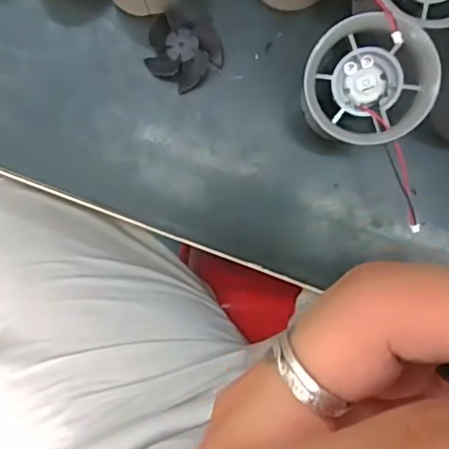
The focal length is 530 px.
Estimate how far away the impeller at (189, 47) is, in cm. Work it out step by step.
Opposite edges: (180, 12), (180, 94)
Real span: about 4.6 cm
Span in the image = 94 - 12 = 82 px
Distance = focal length * real span / span in the image = 530 * 4.6 / 82 = 29.7 cm
